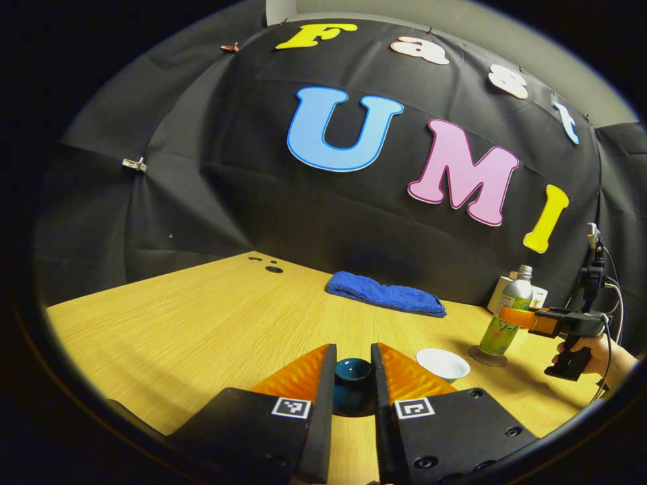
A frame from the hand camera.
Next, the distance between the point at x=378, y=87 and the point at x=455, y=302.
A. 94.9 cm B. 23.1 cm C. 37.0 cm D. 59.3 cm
A. 94.9 cm

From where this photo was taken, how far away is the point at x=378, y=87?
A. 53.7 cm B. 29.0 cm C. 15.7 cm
A. 53.7 cm

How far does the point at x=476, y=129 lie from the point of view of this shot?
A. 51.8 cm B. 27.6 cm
A. 51.8 cm

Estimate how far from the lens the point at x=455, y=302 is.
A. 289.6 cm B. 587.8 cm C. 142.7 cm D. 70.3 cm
D. 70.3 cm

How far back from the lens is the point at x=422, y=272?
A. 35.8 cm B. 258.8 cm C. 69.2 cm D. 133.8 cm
C. 69.2 cm

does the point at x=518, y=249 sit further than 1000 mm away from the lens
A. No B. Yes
A. No

